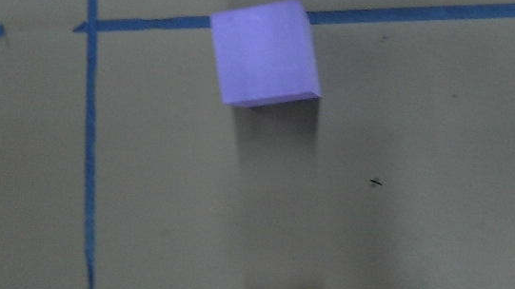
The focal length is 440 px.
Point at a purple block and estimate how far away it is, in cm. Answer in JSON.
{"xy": [263, 43], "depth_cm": 28.5}
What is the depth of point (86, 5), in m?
0.38
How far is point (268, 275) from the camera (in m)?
0.34
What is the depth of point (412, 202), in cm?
32.1
